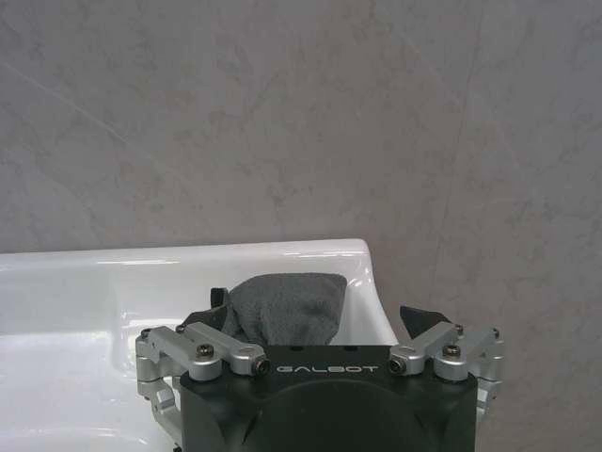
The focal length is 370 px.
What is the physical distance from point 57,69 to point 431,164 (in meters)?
0.301

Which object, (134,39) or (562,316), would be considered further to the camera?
(562,316)

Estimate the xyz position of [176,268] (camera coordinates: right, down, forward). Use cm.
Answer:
(-10.1, 3.5, 31.3)

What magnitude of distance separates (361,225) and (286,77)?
0.145 metres

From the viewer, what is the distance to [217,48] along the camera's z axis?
0.262m

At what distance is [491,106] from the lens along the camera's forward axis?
0.305 meters

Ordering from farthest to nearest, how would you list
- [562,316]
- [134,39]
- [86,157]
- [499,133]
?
[562,316] → [499,133] → [86,157] → [134,39]

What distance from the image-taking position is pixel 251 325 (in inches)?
10.38

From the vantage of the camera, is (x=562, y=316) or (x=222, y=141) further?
(x=562, y=316)

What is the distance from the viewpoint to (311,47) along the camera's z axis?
0.882ft

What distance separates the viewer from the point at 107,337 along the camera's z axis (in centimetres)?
31.3

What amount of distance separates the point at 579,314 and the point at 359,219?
30.7cm

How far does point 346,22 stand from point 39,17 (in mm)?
209

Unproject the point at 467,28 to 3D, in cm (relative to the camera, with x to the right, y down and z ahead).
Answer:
(13.3, -15.3, 27.6)

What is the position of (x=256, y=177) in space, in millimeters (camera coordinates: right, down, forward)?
(-32, -42, 307)

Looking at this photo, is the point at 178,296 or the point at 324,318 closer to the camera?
the point at 324,318

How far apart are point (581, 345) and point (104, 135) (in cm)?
57.0

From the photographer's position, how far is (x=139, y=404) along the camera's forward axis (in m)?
0.262

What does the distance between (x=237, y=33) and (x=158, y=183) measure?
0.429ft

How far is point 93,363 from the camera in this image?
29.3 cm

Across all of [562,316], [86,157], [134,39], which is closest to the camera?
[134,39]

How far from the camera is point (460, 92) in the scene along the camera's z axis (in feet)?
0.973

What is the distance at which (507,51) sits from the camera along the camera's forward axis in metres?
0.287
